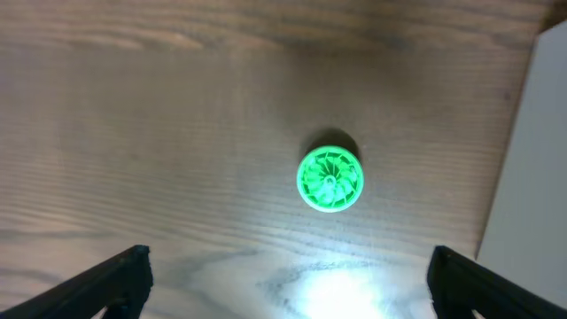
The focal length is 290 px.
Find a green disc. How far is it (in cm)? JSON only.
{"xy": [330, 172], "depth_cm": 22.4}
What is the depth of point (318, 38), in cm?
24.4
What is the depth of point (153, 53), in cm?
26.6
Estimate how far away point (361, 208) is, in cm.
24.5
